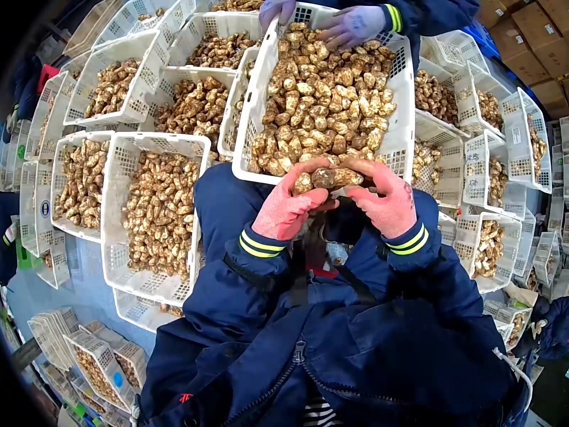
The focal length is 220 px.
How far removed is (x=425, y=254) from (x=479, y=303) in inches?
7.59

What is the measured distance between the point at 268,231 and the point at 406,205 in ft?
0.620

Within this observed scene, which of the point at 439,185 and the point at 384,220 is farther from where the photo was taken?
the point at 439,185

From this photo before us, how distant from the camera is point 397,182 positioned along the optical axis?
25.1 centimetres

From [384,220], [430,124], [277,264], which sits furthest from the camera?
[430,124]

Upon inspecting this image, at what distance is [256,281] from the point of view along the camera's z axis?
0.305 metres

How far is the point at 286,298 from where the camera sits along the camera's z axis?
0.366 metres

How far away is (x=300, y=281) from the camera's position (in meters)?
0.399

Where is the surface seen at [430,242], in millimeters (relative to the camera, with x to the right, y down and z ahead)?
(204, 42, 257)

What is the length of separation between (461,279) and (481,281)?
82.6cm

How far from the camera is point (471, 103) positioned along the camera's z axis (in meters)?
0.593

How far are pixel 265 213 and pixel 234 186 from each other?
13.3 centimetres

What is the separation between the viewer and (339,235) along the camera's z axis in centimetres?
70.4

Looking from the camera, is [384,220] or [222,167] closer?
[384,220]

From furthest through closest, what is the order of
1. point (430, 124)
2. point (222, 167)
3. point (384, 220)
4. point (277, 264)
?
point (430, 124) > point (222, 167) > point (277, 264) > point (384, 220)

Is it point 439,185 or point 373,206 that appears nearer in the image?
point 373,206

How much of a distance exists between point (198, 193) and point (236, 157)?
0.365 ft

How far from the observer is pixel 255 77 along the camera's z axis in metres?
0.364

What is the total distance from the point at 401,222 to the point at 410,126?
0.271 metres

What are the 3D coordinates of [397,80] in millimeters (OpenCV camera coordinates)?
(278, -346, 430)

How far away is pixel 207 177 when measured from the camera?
0.401 meters

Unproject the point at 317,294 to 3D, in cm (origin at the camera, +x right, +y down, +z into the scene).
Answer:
(5.7, 14.3, 36.7)

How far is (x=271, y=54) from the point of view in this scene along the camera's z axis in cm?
39.7
